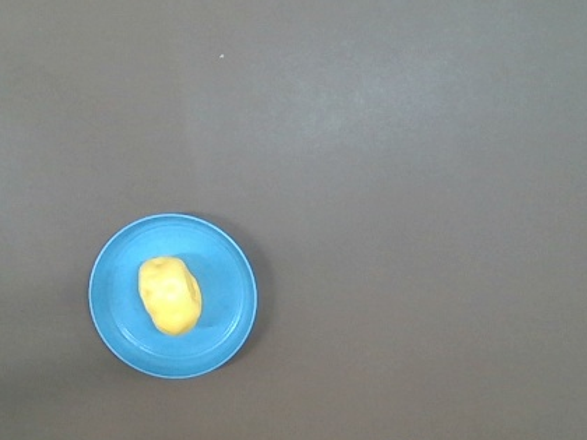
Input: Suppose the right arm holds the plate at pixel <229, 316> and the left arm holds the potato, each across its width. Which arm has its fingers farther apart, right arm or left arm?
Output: right arm
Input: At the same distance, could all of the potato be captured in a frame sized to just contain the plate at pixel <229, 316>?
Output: yes
